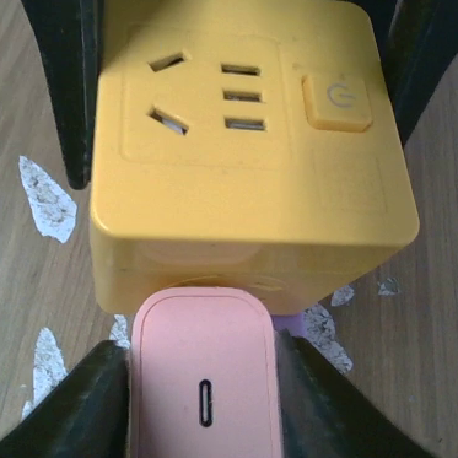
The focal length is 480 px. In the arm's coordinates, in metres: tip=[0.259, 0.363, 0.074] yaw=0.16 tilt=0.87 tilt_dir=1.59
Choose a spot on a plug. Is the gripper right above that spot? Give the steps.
Plug: at (201, 402)
Going straight down, the gripper lands at: (203, 365)
Gap right in the picture ≈ -0.001 m
Gap up in the picture ≈ -0.007 m
Picture right, in the arm's axes = (cos(yaw), sin(yaw)) = (cos(0.16), sin(0.16)) = (0.987, 0.159)
Picture up, in the arm's axes = (-sin(yaw), cos(yaw)) = (-0.159, 0.987)
Move = gap right · picture right + gap up · picture up = -0.001 · (0.987, 0.159) + (-0.007) · (-0.159, 0.987) = (0.000, -0.007) m
Target = tip + move = (0.259, 0.363) + (0.000, -0.007) = (0.259, 0.356) m
Distance to move = √(0.000² + (-0.007)²) = 0.007 m
Lined up (within 0.02 m)? 0.007 < 0.02, so yes
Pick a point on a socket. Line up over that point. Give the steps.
Socket: at (248, 138)
Going straight down, the gripper lands at: (203, 365)
Gap right in the picture ≈ 0.005 m
Gap up in the picture ≈ 0.038 m
Picture right, in the arm's axes = (cos(yaw), sin(yaw)) = (cos(0.16), sin(0.16)) = (0.987, 0.159)
Picture up, in the arm's axes = (-sin(yaw), cos(yaw)) = (-0.159, 0.987)
Move = gap right · picture right + gap up · picture up = 0.005 · (0.987, 0.159) + 0.038 · (-0.159, 0.987) = (-0.001, 0.038) m
Target = tip + move = (0.259, 0.363) + (-0.001, 0.038) = (0.258, 0.401) m
Distance to move = √((-0.001)² + 0.038²) = 0.038 m
Lined up already (within 0.02 m)? 0.038 ≥ 0.02, so no
